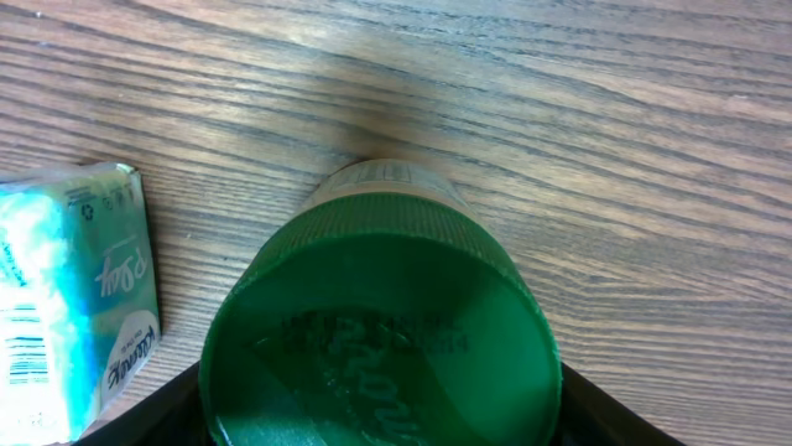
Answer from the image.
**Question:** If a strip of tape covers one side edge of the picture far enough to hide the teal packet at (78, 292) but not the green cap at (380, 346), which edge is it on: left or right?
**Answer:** left

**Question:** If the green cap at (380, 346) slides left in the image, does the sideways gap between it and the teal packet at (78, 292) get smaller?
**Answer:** yes

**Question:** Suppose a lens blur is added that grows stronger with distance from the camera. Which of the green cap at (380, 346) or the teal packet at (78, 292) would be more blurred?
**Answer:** the teal packet

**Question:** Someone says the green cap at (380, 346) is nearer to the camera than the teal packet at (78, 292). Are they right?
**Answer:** yes

